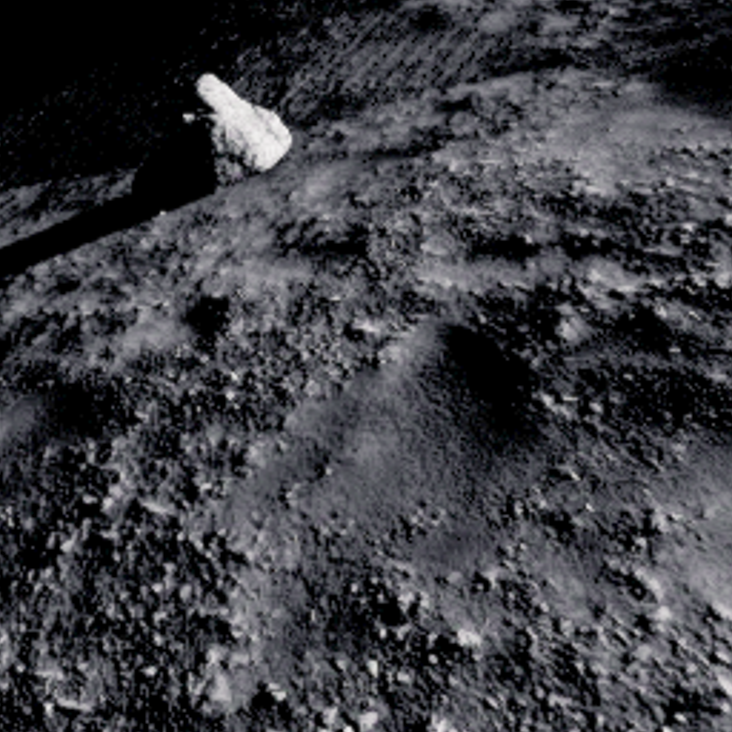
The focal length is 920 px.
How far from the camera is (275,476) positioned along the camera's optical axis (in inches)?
163

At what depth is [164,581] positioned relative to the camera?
12.3 feet

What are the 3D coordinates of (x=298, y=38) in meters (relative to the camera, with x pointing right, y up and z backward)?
(-1.14, 5.21, -14.46)

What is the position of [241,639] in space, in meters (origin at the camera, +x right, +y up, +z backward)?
(-0.47, -1.00, -3.35)

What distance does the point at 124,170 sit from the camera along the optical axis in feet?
40.2

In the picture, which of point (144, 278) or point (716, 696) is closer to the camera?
point (716, 696)

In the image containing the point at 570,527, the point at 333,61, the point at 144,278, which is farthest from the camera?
the point at 333,61

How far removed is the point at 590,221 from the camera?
561 centimetres

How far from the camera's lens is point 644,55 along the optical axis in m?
8.41

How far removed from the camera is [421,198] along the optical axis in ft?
22.5

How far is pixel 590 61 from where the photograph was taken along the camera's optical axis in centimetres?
889

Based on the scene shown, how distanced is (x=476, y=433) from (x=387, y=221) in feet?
9.81

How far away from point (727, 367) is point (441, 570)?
1.49 m

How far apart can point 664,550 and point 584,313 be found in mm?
1705

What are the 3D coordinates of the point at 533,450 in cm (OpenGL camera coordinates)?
(64, -33, -380)

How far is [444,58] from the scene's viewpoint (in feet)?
35.5

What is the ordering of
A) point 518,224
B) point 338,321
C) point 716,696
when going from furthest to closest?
point 518,224 > point 338,321 > point 716,696

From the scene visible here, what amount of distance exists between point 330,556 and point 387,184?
4494 millimetres

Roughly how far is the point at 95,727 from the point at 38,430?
254 centimetres

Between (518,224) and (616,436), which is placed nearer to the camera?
(616,436)

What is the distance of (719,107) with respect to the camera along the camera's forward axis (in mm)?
6723

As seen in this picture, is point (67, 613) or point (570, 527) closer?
point (570, 527)

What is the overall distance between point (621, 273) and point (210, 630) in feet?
9.22
